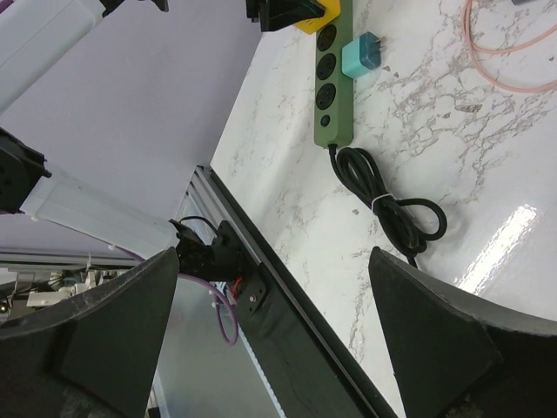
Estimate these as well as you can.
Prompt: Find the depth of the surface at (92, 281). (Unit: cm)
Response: Around 137.6 centimeters.

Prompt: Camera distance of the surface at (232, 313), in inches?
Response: Around 23.7 inches.

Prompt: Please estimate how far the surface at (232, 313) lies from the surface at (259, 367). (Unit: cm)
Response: Around 10.8 centimeters.

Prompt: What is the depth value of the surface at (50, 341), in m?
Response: Around 0.066 meters.

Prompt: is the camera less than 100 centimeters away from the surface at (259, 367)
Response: Yes.

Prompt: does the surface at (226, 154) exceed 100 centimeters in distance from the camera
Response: No.

